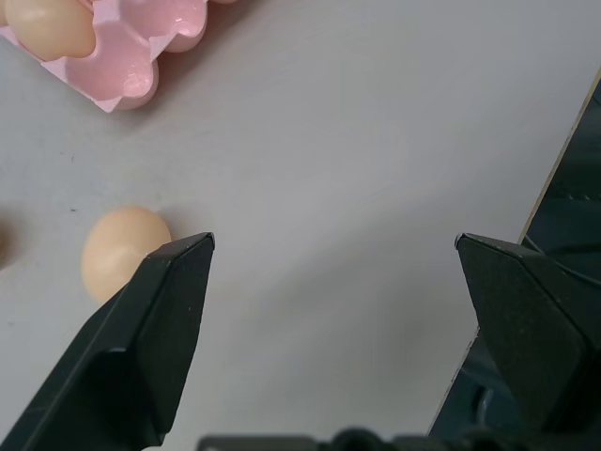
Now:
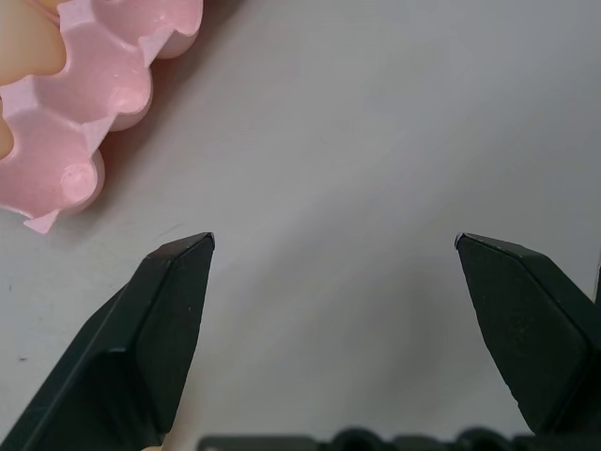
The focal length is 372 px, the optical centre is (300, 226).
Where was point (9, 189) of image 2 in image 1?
[87, 80]
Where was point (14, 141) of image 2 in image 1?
[96, 44]
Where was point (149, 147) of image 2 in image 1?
[196, 70]
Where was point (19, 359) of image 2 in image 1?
[69, 209]
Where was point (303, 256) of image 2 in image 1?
[299, 167]
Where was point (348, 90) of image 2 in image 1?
[362, 50]
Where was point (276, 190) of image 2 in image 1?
[289, 116]
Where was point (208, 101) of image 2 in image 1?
[248, 42]
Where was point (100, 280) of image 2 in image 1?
[141, 162]
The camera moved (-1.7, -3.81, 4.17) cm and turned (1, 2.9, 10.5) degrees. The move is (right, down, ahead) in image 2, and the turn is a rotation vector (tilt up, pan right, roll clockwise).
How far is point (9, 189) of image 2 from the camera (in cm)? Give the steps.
Match in image 1: (87, 80)
Lens distortion: small
Without the rotation = (87, 80) rotated by (-1, -2.9, -10.5) degrees = (39, 127)
Parallax in y = 127 - 189 = -62 px
Pixels from centre = 127 - 226 = -99 px
Depth = (focal length * move down - pixels from centre * move ahead) / parallax = (372 * (-3.81) - (-99) * 4.17) / (-62) = (-1417.32 - (-412.83)) / (-62) = -1004.49 / (-62) = 16.2 cm
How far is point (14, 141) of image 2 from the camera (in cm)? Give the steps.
Match in image 1: (96, 44)
Lens distortion: small
Without the rotation = (96, 44) rotated by (-1, -2.9, -10.5) degrees = (42, 89)
Parallax in y = 89 - 141 = -52 px
Pixels from centre = 89 - 226 = -137 px
Depth = (focal length * move down - pixels from centre * move ahead) / parallax = (372 * (-3.81) - (-137) * 4.17) / (-52) = (-1417.32 - (-571.29)) / (-52) = -846.03 / (-52) = 16.3 cm
